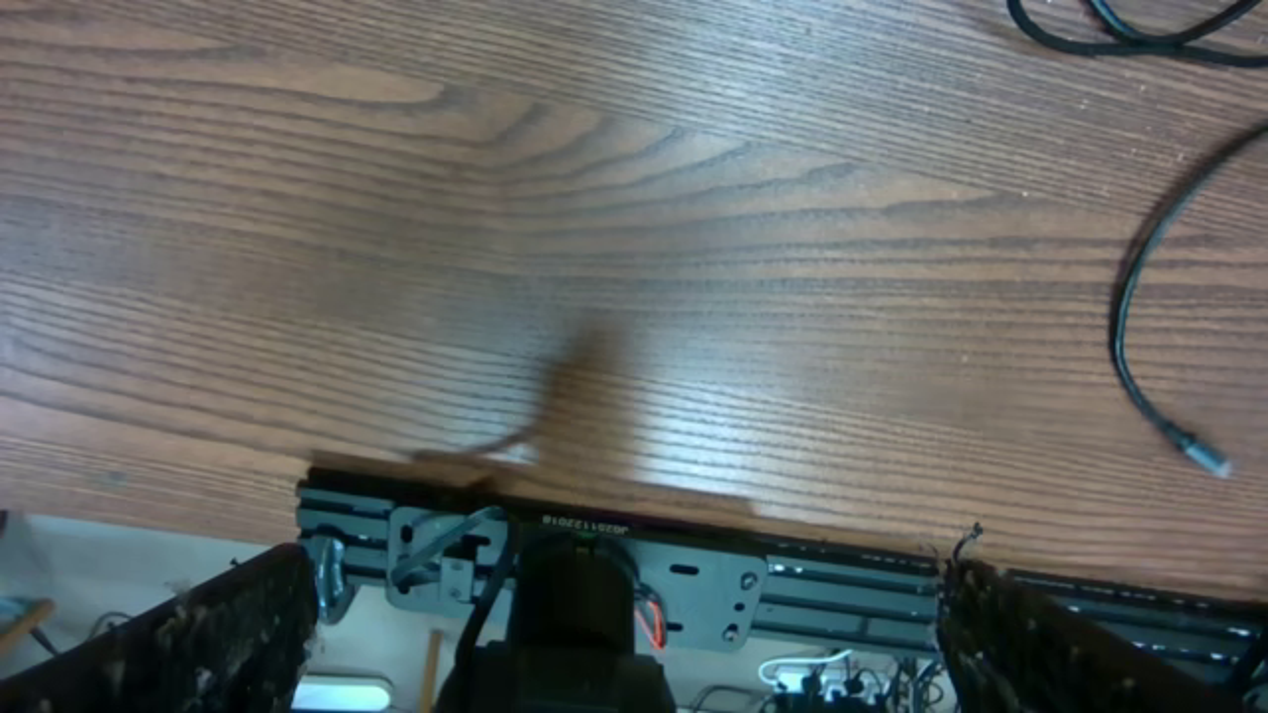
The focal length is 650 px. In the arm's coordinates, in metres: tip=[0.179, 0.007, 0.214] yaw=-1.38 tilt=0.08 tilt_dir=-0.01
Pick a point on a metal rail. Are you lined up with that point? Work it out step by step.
Metal rail: at (833, 583)
Where the gripper would land: (627, 254)
Offset right in the picture ~ 0.116 m
Offset up in the picture ~ -0.182 m
Picture right, in the arm's axes = (cos(yaw), sin(yaw)) = (cos(-1.38), sin(-1.38)) = (0.190, -0.982)
Picture up, in the arm's axes = (-sin(yaw), cos(yaw)) = (0.982, 0.190)
Move = offset right * picture right + offset up * picture up = 0.116 * (0.190, -0.982) + (-0.182) * (0.982, 0.190) = (-0.157, -0.148) m
Goal = tip + move = (0.179, 0.007) + (-0.157, -0.148) = (0.022, -0.141) m
Distance to move = sqrt((-0.157)**2 + (-0.148)**2) = 0.216 m
Lined up (within 0.02 m)? 0.216 >= 0.02, so no
